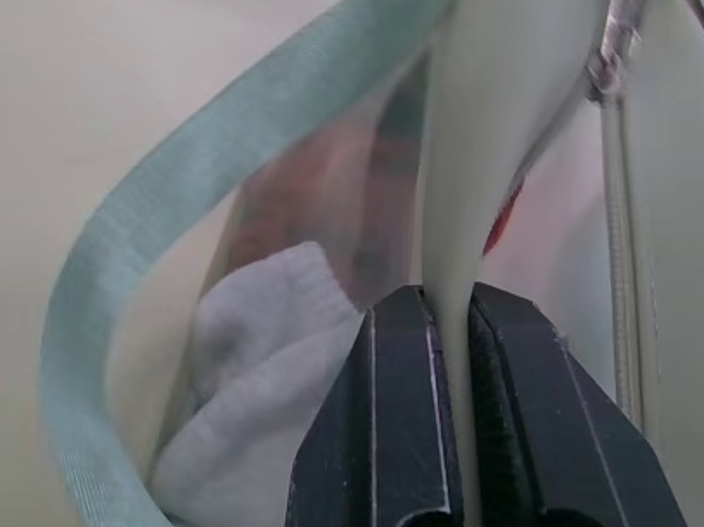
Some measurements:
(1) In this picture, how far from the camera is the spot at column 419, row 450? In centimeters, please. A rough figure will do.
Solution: 6 cm
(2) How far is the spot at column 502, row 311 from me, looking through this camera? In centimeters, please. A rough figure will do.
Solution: 8 cm
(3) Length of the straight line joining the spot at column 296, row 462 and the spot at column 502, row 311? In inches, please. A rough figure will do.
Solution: 1 in
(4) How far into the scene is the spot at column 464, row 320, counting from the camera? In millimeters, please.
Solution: 81 mm
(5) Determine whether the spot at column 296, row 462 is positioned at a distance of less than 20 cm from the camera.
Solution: yes
